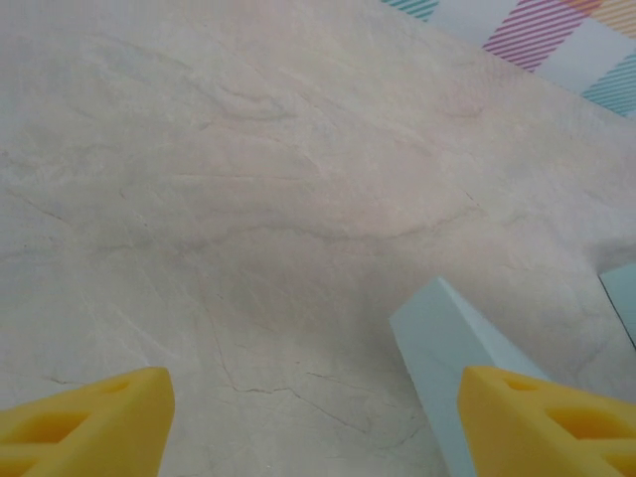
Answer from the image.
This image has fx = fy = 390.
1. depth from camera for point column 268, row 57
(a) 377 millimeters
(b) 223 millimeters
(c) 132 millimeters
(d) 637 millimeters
(a) 377 millimeters
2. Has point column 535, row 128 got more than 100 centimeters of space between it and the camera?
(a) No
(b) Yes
(a) No
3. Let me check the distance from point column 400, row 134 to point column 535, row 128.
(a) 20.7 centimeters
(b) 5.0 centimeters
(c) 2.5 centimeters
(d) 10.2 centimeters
(a) 20.7 centimeters
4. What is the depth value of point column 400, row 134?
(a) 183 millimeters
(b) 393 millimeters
(b) 393 millimeters
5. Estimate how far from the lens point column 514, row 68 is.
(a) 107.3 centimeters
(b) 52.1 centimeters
(b) 52.1 centimeters
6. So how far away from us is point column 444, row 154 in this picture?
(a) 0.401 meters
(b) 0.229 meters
(a) 0.401 meters
